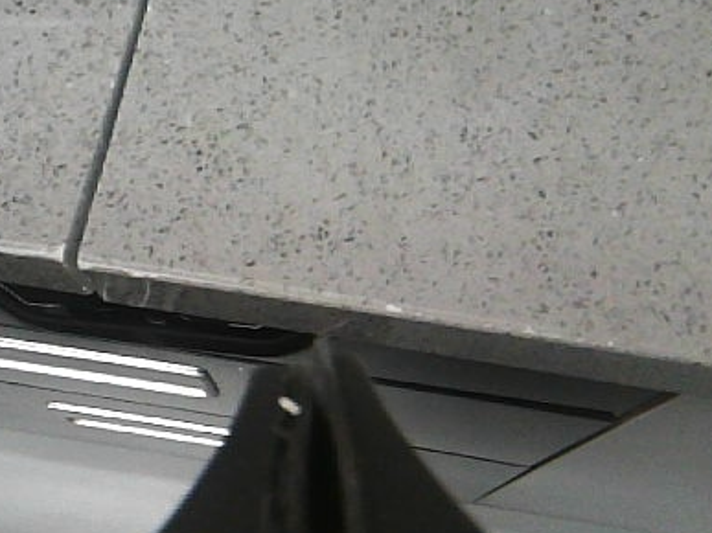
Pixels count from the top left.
depth of the spot at x=282, y=201
(1) 10.9 inches
(2) 23.7 inches
(3) 16.1 inches
(4) 7.4 inches
Answer:
(1)
How much distance separates the camera from the spot at x=138, y=65?
(1) 11.4 inches
(2) 7.0 inches
Answer:
(1)
distance camera the spot at x=681, y=328
(1) 2.6 inches
(2) 5.2 inches
(3) 10.6 inches
(4) 21.4 inches
Answer:
(3)
Is the spot at x=74, y=118 out past 5.1 inches from the camera?
(1) Yes
(2) No
Answer:
(1)
depth from camera for the spot at x=455, y=142
(1) 16.2 inches
(2) 11.2 inches
Answer:
(2)
How far does the camera sit from the spot at x=597, y=24?
(1) 11.8 inches
(2) 62.7 inches
(3) 20.6 inches
(4) 36.0 inches
Answer:
(1)
What depth would a depth sensor at the camera report for the spot at x=378, y=59?
(1) 5.4 inches
(2) 2.6 inches
(3) 11.6 inches
(4) 1.2 inches
Answer:
(3)
